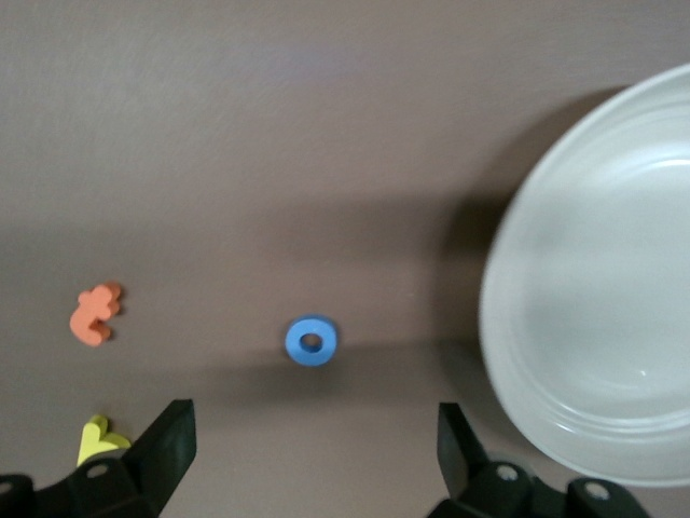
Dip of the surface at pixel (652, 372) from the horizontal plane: 0 deg
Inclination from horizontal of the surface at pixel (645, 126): 22 deg
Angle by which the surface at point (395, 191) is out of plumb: 90 deg
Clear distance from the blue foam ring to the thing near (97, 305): 8.0 centimeters
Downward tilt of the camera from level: 76 deg
